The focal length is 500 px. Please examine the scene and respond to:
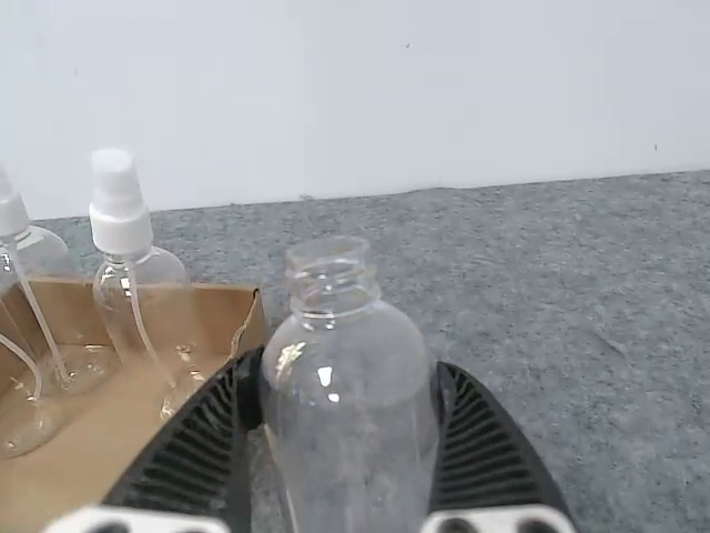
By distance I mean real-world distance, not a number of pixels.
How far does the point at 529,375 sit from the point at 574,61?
0.29m

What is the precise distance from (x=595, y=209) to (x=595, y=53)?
0.13 metres

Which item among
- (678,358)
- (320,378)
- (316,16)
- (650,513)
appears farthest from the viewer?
(316,16)

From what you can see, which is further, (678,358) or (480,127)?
(480,127)

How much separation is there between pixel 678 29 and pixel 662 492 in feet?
1.22

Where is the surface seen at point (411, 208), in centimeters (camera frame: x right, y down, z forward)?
(4.1, -5.4, 45.8)

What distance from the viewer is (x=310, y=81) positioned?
0.43m

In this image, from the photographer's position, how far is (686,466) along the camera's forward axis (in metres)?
0.23

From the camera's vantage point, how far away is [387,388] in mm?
113

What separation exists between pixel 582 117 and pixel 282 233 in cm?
28.9

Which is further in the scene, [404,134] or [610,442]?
[404,134]

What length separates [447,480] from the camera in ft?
0.29

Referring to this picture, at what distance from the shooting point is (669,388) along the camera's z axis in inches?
10.76

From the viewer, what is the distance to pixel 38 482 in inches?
9.71

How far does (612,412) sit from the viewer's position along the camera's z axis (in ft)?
0.86

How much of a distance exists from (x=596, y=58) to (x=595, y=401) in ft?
0.99

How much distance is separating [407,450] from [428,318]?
0.22 m

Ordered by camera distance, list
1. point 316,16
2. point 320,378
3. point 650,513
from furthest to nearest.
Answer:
1. point 316,16
2. point 650,513
3. point 320,378

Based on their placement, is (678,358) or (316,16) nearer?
(678,358)

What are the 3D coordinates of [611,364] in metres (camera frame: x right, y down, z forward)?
(0.141, 0.056, 0.289)

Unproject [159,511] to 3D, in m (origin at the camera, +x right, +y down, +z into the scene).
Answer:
(-0.032, 0.038, 0.078)

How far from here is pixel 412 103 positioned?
1.448ft

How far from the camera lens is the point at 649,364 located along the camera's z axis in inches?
11.31
